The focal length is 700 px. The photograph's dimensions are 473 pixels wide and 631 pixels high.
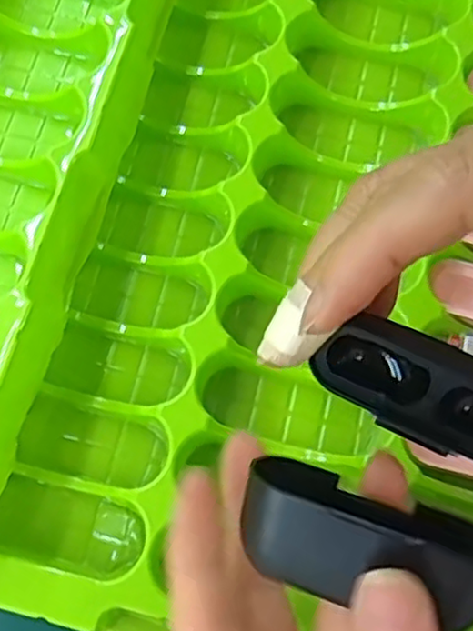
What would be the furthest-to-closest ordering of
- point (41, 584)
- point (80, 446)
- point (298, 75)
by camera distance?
point (298, 75) → point (80, 446) → point (41, 584)

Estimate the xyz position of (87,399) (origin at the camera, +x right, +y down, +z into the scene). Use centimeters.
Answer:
(-5.8, 3.3, 27.1)

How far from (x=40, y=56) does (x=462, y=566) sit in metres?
0.26

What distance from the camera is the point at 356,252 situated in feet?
0.50

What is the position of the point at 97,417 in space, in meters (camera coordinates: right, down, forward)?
(-0.055, 0.040, 0.273)

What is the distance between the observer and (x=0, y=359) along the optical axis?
0.741 feet

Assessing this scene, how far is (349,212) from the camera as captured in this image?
0.600 ft

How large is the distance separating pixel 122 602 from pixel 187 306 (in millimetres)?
117

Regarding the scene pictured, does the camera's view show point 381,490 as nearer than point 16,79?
Yes

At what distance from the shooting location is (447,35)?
0.30m

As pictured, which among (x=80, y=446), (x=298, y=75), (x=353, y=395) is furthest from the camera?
(x=298, y=75)

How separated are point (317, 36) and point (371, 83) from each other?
0.03m

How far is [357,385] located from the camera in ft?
0.62

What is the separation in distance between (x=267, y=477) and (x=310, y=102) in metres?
0.19

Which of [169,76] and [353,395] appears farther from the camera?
[169,76]

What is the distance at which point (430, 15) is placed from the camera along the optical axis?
330 mm

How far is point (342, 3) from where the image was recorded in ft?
1.10

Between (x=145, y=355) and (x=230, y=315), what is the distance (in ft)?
0.13

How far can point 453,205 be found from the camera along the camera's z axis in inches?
5.76

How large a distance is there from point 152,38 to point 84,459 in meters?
0.17

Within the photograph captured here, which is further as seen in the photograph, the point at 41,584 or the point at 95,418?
the point at 95,418

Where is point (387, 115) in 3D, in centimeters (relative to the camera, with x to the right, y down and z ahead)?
(6.6, -8.8, 31.3)

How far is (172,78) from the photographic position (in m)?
0.32
